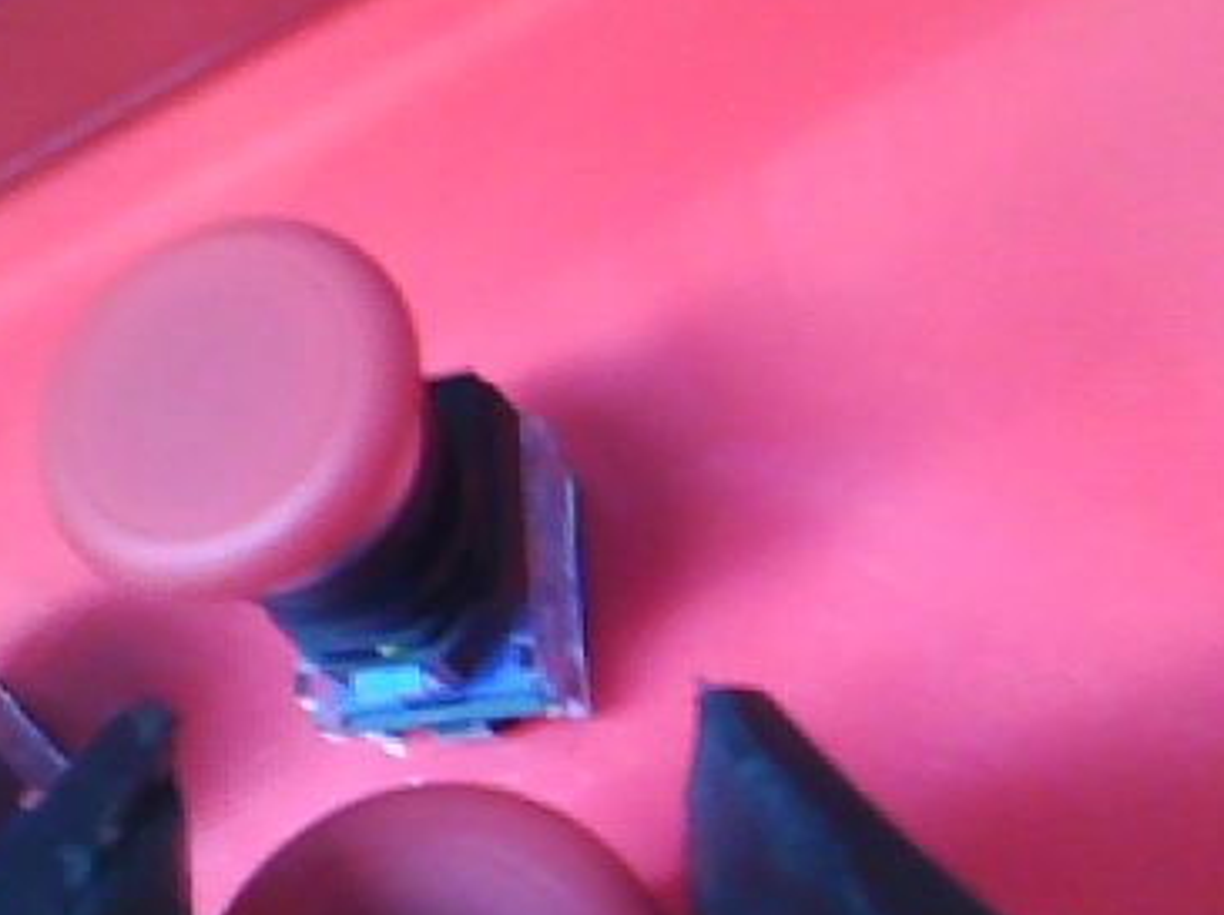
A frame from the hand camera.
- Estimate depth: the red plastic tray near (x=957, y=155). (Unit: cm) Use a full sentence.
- The red plastic tray near (x=957, y=155) sits 22.2 cm from the camera.
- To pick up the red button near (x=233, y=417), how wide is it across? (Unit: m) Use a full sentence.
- The real width of the red button near (x=233, y=417) is roughly 0.036 m.
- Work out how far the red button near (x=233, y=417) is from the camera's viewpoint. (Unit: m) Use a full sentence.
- From the viewpoint of this photo, the red button near (x=233, y=417) is 0.149 m away.
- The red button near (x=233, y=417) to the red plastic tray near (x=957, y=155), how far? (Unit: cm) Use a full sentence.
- distance from the red button near (x=233, y=417) to the red plastic tray near (x=957, y=155) is roughly 11.9 cm
